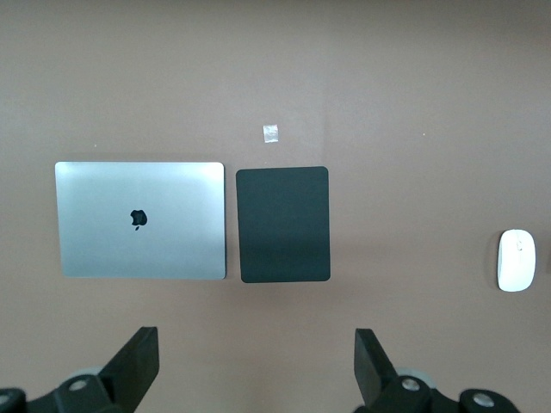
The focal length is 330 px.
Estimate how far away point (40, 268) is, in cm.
62.3
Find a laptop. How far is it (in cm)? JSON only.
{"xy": [139, 219], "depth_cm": 59.8}
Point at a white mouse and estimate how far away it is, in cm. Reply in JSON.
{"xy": [517, 249], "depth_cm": 57.4}
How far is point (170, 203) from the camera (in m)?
0.593
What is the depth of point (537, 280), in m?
0.599
